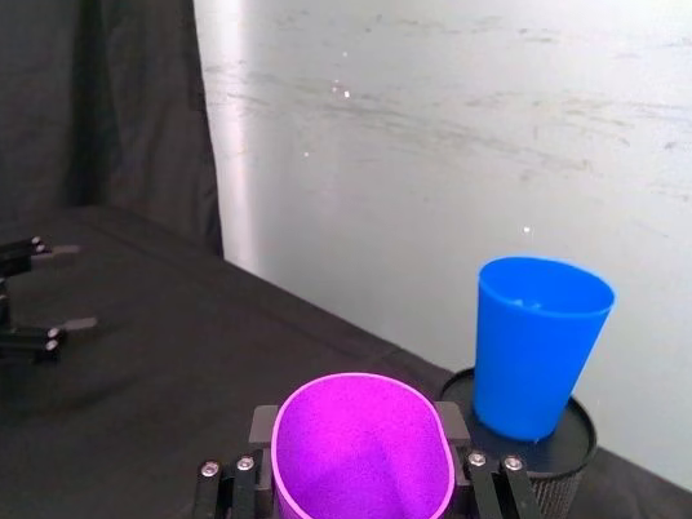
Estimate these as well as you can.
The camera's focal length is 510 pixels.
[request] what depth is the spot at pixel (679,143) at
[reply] 56 centimeters
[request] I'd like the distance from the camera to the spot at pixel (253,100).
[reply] 94 centimeters
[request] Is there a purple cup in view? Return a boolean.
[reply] true
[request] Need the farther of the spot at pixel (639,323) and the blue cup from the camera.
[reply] the spot at pixel (639,323)
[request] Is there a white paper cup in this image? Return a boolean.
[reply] false
